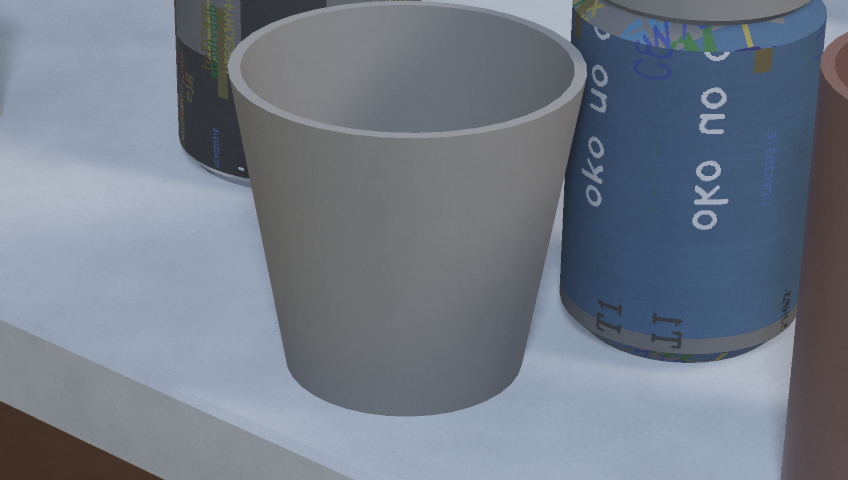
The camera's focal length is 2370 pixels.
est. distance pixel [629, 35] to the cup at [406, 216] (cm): 7.3
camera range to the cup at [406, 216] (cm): 55.3
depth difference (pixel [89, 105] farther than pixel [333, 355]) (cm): 17.6
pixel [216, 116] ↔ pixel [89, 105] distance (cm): 7.8
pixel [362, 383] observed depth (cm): 58.4
